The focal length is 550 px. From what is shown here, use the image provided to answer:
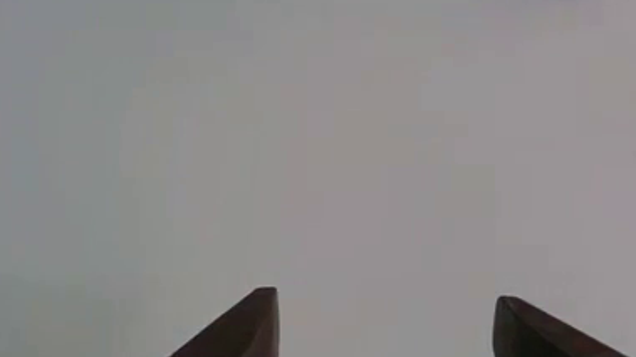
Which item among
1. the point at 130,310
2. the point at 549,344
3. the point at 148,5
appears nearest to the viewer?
the point at 549,344

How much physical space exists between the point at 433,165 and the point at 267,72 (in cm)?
10.8

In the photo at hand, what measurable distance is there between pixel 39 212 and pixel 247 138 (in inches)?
3.84

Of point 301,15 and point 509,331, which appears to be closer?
point 509,331

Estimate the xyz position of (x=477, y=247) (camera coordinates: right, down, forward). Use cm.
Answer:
(9.5, 4.1, 31.7)

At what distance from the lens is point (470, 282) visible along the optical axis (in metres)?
0.310

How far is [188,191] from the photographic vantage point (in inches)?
10.05

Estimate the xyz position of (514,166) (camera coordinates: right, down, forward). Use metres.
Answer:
(0.125, -0.007, 0.342)

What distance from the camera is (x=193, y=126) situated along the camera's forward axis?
0.863ft

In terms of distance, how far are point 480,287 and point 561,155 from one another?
4.55 inches

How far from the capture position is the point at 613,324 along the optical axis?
351 millimetres

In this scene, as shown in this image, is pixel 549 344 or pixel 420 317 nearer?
pixel 549 344

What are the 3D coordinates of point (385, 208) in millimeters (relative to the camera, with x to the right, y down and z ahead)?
(37, 17, 296)

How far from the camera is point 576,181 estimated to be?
36.2 cm

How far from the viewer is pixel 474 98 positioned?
1.112ft

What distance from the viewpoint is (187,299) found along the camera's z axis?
0.801 ft

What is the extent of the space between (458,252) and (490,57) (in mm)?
130

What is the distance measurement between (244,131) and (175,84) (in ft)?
0.126

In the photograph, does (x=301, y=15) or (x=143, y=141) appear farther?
(x=301, y=15)

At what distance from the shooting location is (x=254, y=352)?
0.076m

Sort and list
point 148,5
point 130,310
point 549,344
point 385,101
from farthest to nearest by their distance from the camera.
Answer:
point 385,101, point 148,5, point 130,310, point 549,344

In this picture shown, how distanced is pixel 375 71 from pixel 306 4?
0.052 metres

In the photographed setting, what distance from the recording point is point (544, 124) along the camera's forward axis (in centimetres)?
36.0
